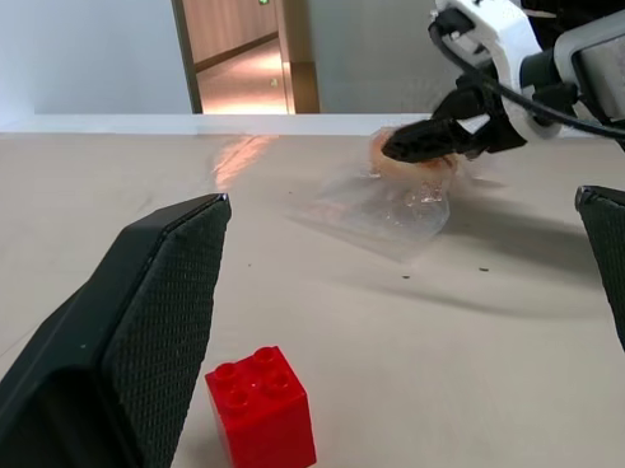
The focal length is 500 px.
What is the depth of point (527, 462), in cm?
18.7
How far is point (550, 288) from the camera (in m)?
0.287
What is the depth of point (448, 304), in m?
0.281
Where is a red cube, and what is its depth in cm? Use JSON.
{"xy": [257, 410], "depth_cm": 17.5}
